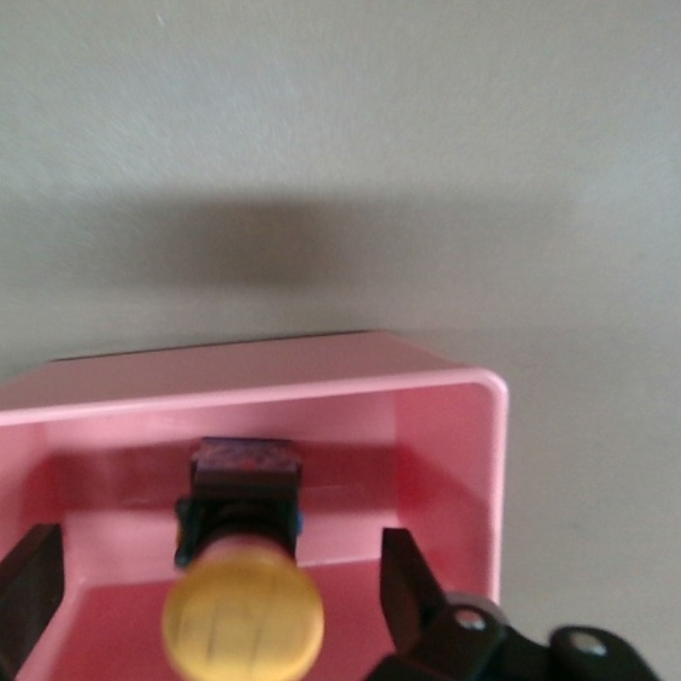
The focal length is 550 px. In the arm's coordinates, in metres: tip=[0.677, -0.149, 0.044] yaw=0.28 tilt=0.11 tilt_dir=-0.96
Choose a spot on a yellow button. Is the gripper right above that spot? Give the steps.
Yellow button: pixel (244, 616)
Going straight down, the gripper lands at: (227, 542)
Gap right in the image ~ 0.005 m
Gap up in the image ~ 0.005 m, after correcting for the viewing angle (in raw pixels, the point is below the landing spot)
Image right, in the arm's axes = (cos(yaw), sin(yaw)) = (cos(0.28), sin(0.28)) = (0.961, 0.276)
Image up, in the arm's axes = (-sin(yaw), cos(yaw)) = (-0.276, 0.961)
Move = gap right * image right + gap up * image up = 0.005 * (0.961, 0.276) + 0.005 * (-0.276, 0.961) = (0.003, 0.006) m
New position = tip + move = (0.677, -0.149) + (0.003, 0.006) = (0.680, -0.143) m
Length of the move = sqrt(0.003**2 + 0.006**2) = 0.007 m
Lined up (within 0.02 m)? 0.007 < 0.02, so yes
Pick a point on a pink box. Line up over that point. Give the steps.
Pink box: pixel (444, 468)
Going straight down, the gripper lands at: (227, 542)
Gap right in the image ~ 0.067 m
Gap up in the image ~ 0.019 m
Image right, in the arm's axes = (cos(yaw), sin(yaw)) = (cos(0.28), sin(0.28)) = (0.961, 0.276)
Image up, in the arm's axes = (-sin(yaw), cos(yaw)) = (-0.276, 0.961)
Move = gap right * image right + gap up * image up = 0.067 * (0.961, 0.276) + 0.019 * (-0.276, 0.961) = (0.059, 0.037) m
New position = tip + move = (0.677, -0.149) + (0.059, 0.037) = (0.736, -0.112) m
Length of the move = sqrt(0.059**2 + 0.037**2) = 0.070 m
Lined up to begin with (within 0.02 m)? 0.070 >= 0.02, so no
